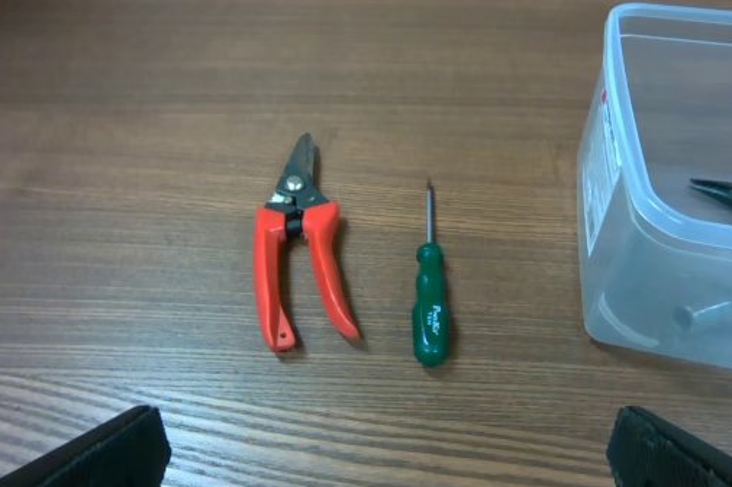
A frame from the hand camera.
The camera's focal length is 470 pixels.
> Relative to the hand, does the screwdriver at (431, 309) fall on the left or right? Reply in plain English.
Aligning the TCP with the screwdriver at (431, 309) requires a shift to the right.
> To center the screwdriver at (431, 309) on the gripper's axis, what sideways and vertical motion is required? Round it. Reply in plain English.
Aligning the claw with the screwdriver at (431, 309) in the gripper frame takes 2 centimeters to the right and 5 centimeters down.
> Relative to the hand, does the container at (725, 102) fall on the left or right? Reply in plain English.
Aligning the TCP with the container at (725, 102) requires a shift to the right.
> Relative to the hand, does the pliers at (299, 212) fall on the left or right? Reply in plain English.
Aligning the TCP with the pliers at (299, 212) requires a shift to the left.
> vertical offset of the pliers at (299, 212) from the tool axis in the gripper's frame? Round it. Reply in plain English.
The gripper's vertical error to the pliers at (299, 212), expressed in its own frame, is 3 centimeters down.
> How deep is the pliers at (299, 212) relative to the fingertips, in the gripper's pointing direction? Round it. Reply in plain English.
Measured along the approach axis, the fingertips are short of the pliers at (299, 212) by 20 centimeters.
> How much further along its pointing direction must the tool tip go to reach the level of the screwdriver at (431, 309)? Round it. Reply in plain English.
The approach-axis offset between the TCP and the screwdriver at (431, 309) is 13 centimeters.
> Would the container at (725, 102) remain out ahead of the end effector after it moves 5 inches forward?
yes
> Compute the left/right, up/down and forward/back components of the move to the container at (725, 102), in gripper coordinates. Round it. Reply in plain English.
In the gripper frame, the offset from the fingertips to the container at (725, 102) is 21 centimeters to the right, 3 centimeters up and 23 centimeters forward.
